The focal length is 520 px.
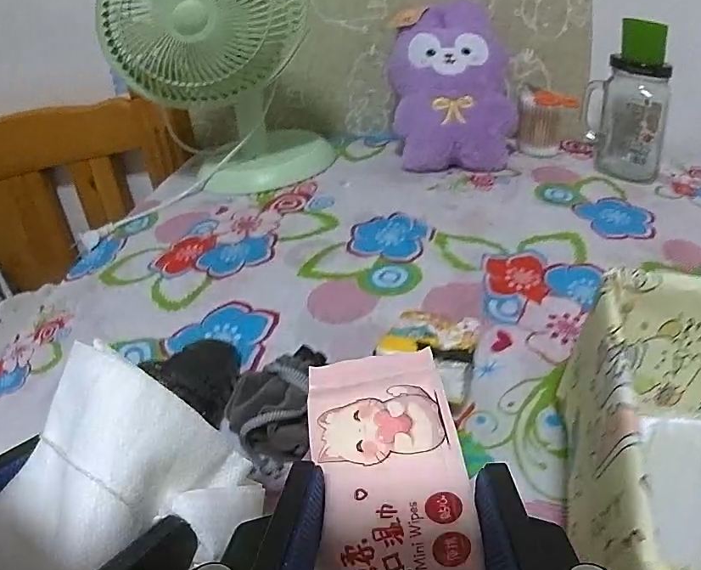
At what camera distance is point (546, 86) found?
62.0cm

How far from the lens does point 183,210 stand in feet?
1.830

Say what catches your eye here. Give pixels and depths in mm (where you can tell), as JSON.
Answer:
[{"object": "purple plush toy", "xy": [451, 97], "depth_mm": 535}, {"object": "green fan", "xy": [207, 36], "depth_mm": 441}, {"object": "small snack packet", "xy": [433, 334]}, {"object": "tissue pack", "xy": [97, 444], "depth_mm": 112}, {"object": "toothpick jar", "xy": [538, 122], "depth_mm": 570}, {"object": "glass jar mug", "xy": [637, 113]}]

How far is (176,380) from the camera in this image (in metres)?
0.280

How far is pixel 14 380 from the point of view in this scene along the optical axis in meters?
0.350

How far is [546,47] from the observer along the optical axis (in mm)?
592

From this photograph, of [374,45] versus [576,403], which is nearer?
[576,403]

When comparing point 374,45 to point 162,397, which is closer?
point 162,397

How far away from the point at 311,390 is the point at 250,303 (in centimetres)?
25.4

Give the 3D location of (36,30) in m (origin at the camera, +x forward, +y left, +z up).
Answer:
(0.661, 0.509, 0.423)

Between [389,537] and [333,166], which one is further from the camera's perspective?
[333,166]

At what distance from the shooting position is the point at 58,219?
0.842 metres

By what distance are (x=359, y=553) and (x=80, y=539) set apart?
0.222ft

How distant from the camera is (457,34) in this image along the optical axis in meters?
0.549

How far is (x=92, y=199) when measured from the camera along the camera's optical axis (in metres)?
0.793

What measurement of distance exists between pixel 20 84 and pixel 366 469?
0.912 metres

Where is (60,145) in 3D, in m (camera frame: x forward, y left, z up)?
(0.738, 0.472, 0.236)

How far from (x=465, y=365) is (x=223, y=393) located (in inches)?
5.53
